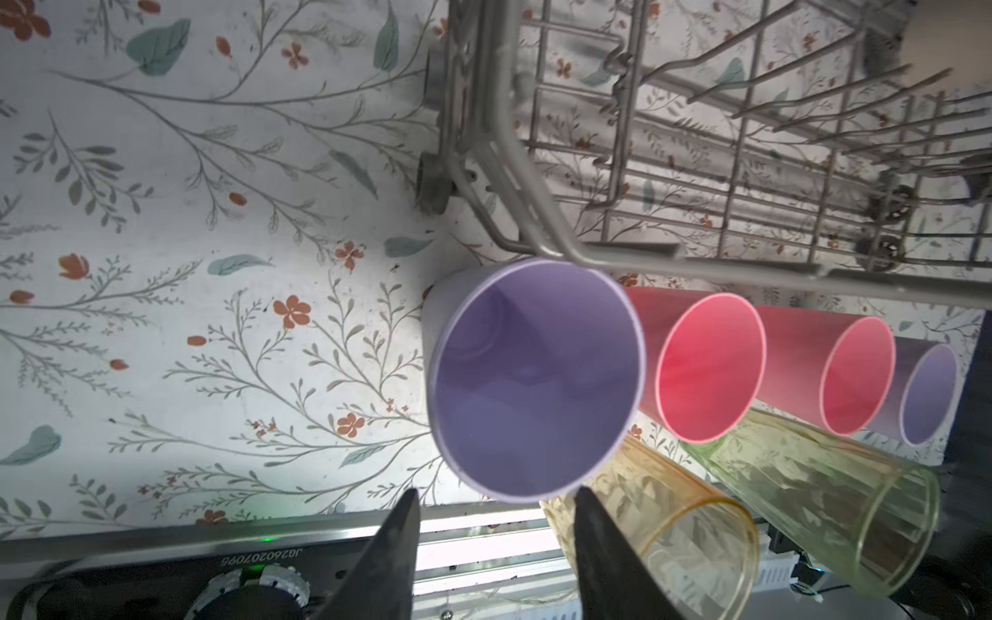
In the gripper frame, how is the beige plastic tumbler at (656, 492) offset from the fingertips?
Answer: right: 74 mm, down: 52 mm and forward: 44 mm
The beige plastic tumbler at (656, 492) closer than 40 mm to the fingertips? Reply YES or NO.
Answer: NO
